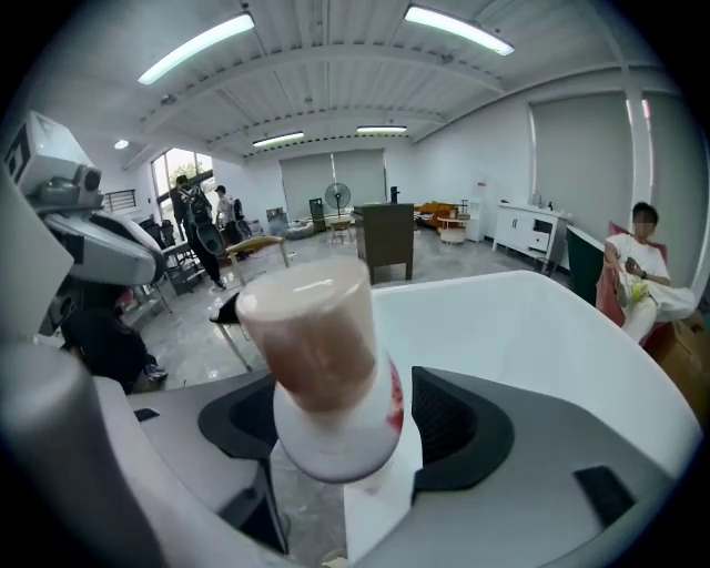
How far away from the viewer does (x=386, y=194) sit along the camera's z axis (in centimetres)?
490.2

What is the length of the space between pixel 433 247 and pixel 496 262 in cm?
101.8

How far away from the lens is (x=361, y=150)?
4227mm

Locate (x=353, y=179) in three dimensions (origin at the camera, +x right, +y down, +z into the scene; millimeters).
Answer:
(-66, -3194, 4607)

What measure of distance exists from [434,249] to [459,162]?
2425 mm

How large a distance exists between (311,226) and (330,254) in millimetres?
2139

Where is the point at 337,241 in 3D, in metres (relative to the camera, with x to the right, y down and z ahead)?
(-0.397, -0.964, 3.679)

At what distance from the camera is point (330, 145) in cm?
408.5

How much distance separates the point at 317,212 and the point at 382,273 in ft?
12.362

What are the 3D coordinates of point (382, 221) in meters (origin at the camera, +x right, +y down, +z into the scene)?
(0.236, -0.557, 1.420)

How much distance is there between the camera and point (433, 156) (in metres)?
3.677

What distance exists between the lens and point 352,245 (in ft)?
10.566

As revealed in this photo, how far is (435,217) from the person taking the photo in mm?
3481

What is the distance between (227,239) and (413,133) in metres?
5.725

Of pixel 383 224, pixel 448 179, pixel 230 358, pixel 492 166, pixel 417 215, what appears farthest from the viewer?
pixel 417 215

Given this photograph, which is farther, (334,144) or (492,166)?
(334,144)

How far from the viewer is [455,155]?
9.712 ft

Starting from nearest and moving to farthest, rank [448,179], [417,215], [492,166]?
[492,166]
[448,179]
[417,215]

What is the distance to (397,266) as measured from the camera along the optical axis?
6.766 ft

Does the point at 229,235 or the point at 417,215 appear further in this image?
the point at 417,215

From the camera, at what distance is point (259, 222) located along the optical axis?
15.643 ft

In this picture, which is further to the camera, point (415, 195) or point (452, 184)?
point (415, 195)

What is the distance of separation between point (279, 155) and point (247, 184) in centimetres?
131.2
